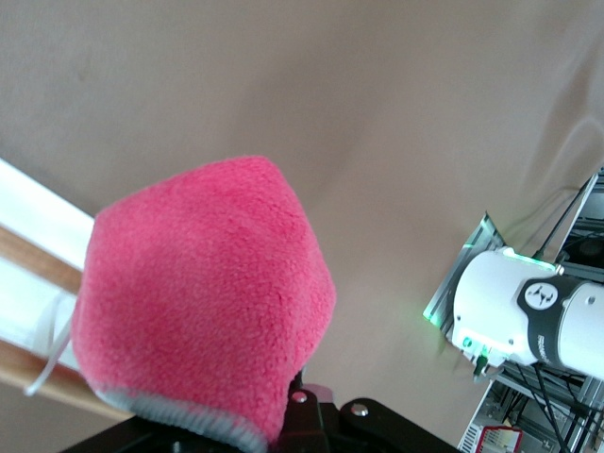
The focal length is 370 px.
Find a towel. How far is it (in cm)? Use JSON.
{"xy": [203, 293], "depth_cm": 11.4}
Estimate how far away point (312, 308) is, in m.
0.139
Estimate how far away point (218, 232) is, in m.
0.125
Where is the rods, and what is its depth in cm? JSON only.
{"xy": [38, 260], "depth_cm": 19.6}
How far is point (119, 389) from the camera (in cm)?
9.8
